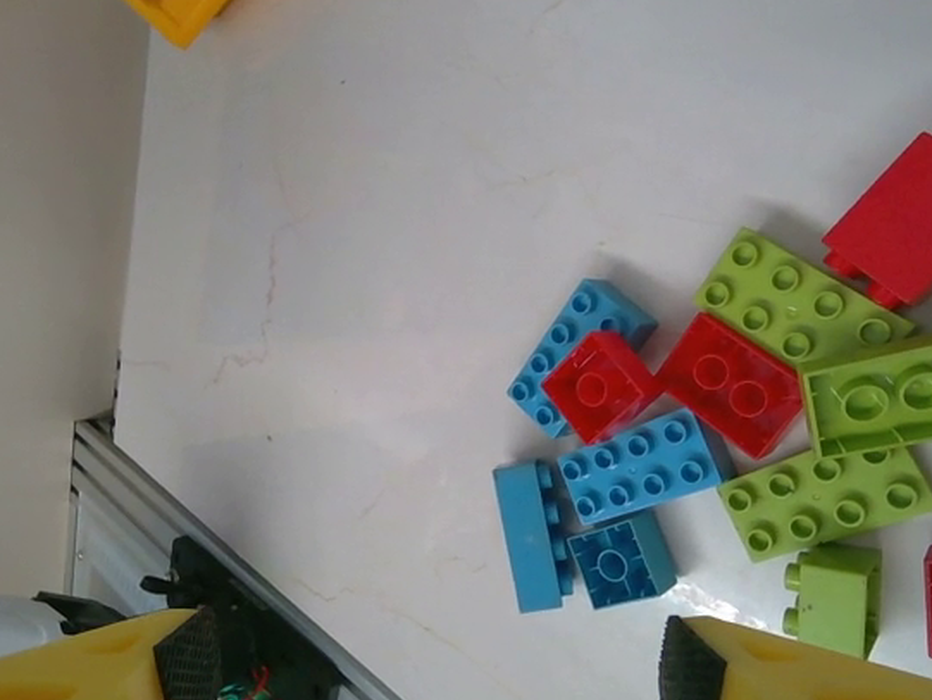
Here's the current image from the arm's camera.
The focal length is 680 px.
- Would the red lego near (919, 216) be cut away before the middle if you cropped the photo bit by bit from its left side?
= no
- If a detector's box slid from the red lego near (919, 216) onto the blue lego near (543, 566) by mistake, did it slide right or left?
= left
